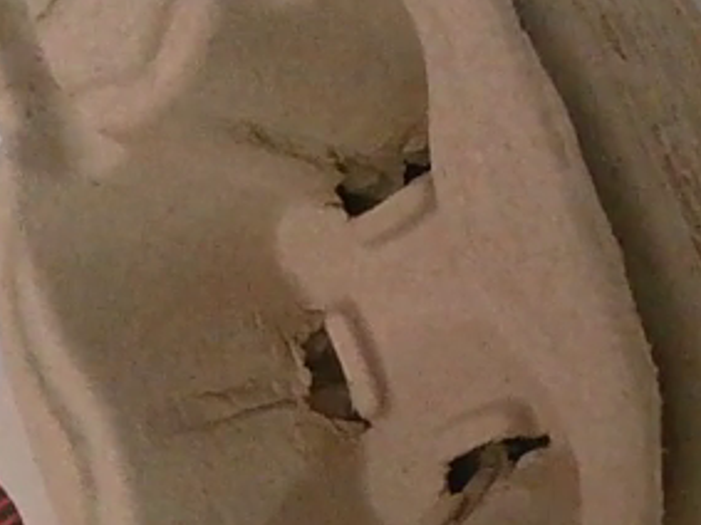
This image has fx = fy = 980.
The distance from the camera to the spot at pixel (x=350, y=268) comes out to 162 millimeters.
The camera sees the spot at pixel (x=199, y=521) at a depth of 151 millimeters.
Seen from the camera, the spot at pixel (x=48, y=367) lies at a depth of 153 millimeters.
